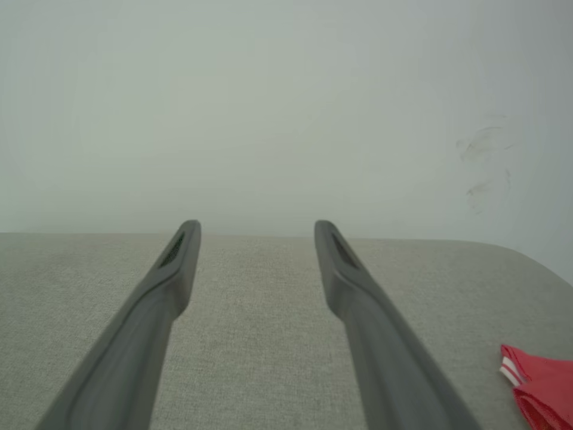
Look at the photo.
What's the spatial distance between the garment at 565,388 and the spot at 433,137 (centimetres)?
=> 48.1 centimetres
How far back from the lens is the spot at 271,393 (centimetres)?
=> 22.6 centimetres
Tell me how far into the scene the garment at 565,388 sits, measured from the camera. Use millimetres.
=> 212 millimetres
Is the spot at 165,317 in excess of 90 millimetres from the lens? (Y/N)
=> N
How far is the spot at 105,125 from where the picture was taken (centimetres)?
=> 59.1 centimetres
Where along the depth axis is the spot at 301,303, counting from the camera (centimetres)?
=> 32.0 centimetres
